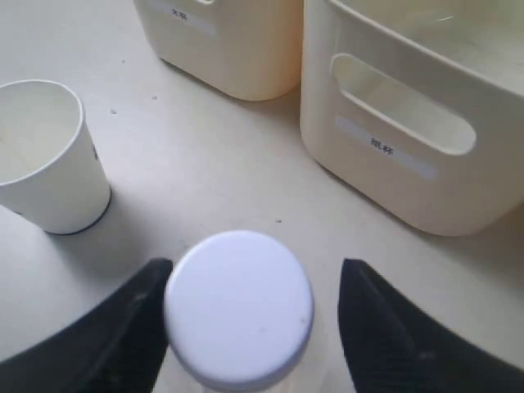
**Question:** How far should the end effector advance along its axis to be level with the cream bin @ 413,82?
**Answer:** Around 0.08 metres

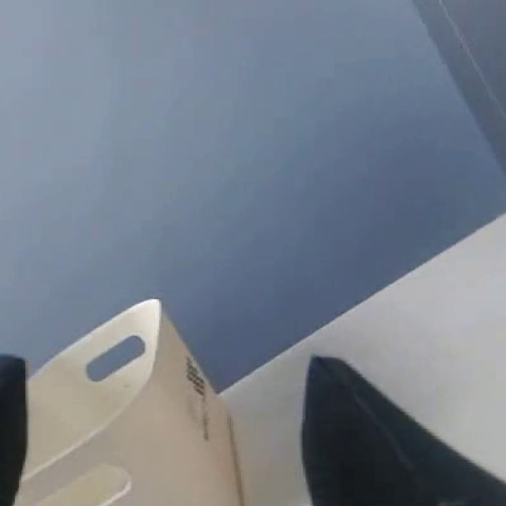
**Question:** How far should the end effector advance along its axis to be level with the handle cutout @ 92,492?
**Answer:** Around 0.31 metres

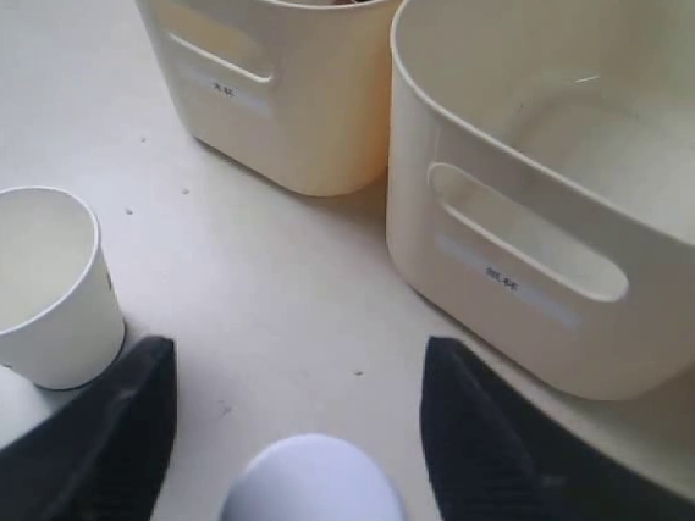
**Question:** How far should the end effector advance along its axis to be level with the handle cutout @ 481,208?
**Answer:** Around 0.23 metres

